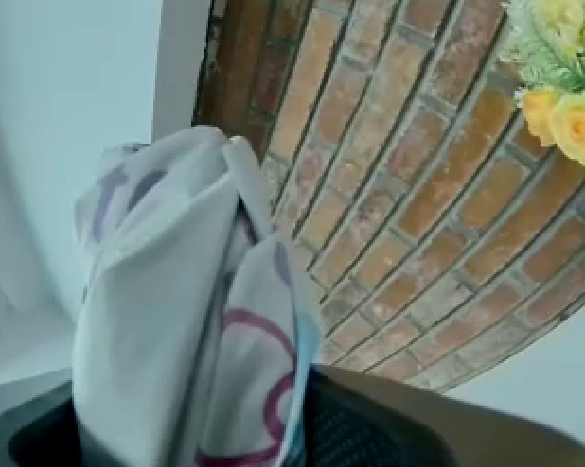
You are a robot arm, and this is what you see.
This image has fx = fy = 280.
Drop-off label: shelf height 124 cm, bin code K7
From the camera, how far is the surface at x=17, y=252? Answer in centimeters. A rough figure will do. 169
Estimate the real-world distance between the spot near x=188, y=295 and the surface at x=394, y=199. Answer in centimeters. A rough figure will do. 40
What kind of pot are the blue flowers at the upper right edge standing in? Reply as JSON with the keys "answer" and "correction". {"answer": null, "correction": "The flowers at the upper right are yellow and orange-yellow, not blue, and no pot is visible."}
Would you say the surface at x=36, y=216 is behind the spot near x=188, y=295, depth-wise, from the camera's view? Yes.
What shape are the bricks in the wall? Rectangular blocks
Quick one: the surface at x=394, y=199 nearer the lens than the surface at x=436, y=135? No.
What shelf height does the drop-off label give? The label gives a shelf height of 124 cm.
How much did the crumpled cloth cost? The photo can't show what the cloth cost.
